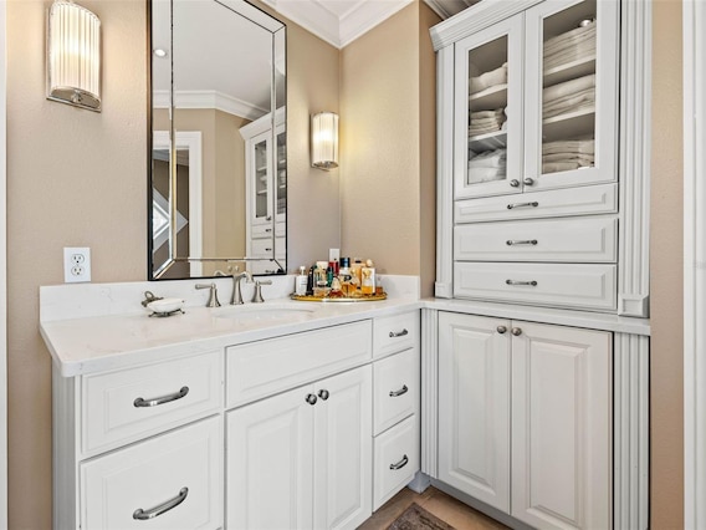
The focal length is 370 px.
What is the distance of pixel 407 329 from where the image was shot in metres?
1.68

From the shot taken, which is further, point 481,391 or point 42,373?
point 481,391

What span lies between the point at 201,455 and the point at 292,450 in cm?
32

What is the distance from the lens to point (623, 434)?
4.09 ft

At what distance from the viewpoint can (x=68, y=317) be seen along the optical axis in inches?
47.9

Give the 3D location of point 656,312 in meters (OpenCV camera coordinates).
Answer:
(0.82, 0.13, 1.05)

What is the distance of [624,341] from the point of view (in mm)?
1244

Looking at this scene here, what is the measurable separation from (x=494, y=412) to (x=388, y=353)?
49 cm

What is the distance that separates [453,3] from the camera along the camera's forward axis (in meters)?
1.95

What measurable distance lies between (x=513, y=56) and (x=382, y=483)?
1887 millimetres

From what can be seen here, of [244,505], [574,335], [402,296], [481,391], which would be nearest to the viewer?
[244,505]

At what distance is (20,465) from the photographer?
1133 millimetres

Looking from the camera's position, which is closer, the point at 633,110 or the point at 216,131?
the point at 633,110

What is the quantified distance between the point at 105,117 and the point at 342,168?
48.0 inches

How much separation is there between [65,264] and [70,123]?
477 millimetres

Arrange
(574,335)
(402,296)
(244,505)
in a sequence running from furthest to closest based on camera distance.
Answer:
1. (402,296)
2. (574,335)
3. (244,505)

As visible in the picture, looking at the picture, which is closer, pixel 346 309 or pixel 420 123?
pixel 346 309

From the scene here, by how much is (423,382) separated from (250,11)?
6.35ft

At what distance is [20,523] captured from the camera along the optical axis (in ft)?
3.71

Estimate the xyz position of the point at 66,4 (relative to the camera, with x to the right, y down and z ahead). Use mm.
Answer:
(-916, -832, 1164)

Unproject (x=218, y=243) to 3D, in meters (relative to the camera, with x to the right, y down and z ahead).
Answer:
(-0.60, -0.10, 1.65)

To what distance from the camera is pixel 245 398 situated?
1054 mm

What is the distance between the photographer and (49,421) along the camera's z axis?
1190 mm
